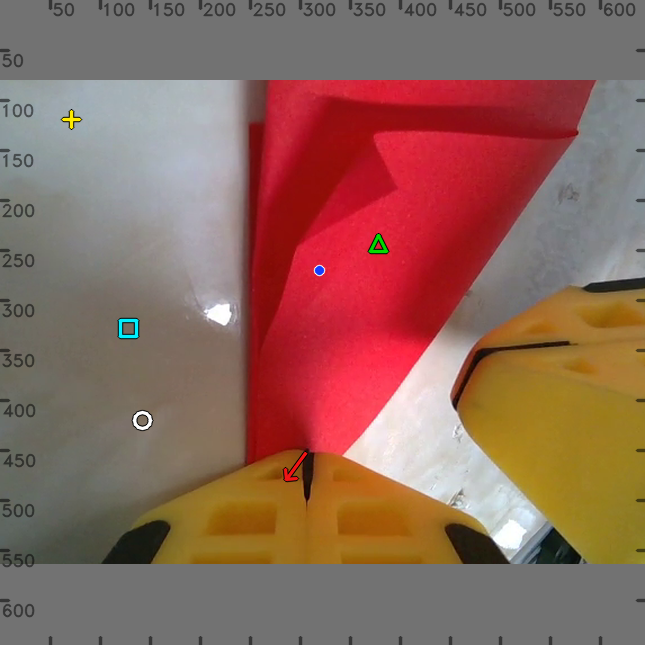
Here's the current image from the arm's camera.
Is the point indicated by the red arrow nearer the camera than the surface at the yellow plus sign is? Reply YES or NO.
NO

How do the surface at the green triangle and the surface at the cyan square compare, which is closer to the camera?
surface at the cyan square

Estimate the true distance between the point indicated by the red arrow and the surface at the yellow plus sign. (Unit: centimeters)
6

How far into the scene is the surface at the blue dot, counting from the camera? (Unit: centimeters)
7

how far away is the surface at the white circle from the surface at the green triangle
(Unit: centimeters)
5

